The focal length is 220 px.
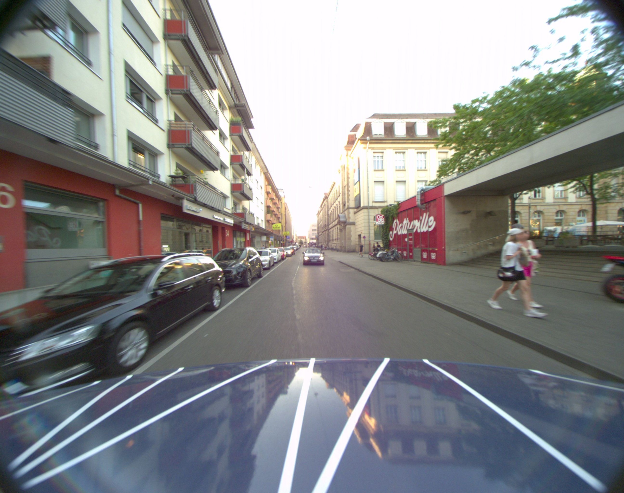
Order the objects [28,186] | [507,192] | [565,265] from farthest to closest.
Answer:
1. [507,192]
2. [565,265]
3. [28,186]

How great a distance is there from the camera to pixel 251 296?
24.8ft

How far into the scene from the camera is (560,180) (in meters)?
10.3

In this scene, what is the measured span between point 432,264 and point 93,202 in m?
17.1

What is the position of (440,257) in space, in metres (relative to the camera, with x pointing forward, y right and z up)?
(13.61, 7.89, -0.51)

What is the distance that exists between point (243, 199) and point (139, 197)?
588 inches

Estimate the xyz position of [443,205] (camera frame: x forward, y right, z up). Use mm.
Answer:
(13178, 7842, 2607)

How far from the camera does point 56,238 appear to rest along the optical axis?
7826 millimetres

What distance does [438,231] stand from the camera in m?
13.8

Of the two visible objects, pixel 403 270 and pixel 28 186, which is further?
pixel 403 270

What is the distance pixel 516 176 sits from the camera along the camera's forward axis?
898cm

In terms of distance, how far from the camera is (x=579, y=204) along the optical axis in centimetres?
3454

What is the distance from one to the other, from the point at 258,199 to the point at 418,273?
30.0 metres

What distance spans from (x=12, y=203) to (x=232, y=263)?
224 inches

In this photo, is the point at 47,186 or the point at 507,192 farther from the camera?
the point at 507,192

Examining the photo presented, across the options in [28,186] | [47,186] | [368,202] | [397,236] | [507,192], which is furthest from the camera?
[368,202]

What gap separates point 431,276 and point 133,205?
43.4 ft

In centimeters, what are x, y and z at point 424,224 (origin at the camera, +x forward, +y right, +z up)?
(1548, 786, 174)

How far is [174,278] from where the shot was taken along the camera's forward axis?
4.32 meters

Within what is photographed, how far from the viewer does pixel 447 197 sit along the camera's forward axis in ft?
42.6

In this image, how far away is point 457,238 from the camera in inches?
516

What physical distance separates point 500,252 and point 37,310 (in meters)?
8.10

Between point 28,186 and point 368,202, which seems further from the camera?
point 368,202
